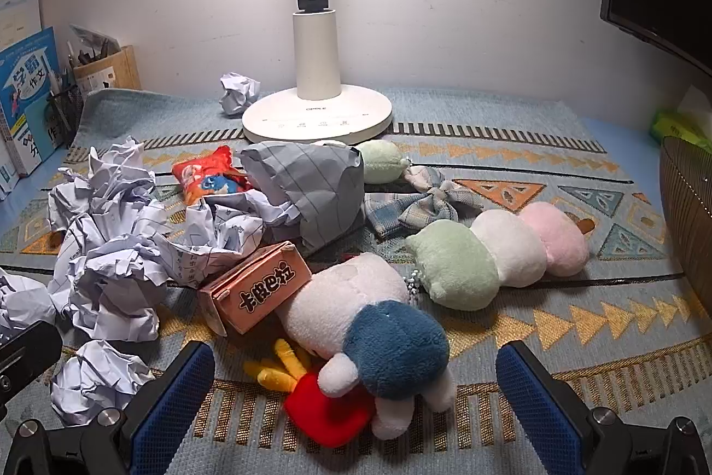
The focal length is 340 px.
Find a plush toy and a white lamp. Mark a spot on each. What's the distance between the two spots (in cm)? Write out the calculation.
Plush toy: pixel (384, 161), depth ≈ 21.5 cm
White lamp: pixel (323, 106), depth ≈ 31.9 cm
Gap across the image ≈ 9.9 cm
Depth gap = 31.9 - 21.5 = 10.4 cm
Distance = sqrt(gap across the image^2 + depth gap^2) = sqrt(9.9^2 + 10.4^2) = 14.4 cm
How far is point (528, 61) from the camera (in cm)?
34.1
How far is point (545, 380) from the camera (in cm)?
7.9
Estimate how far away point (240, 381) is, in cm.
13.9
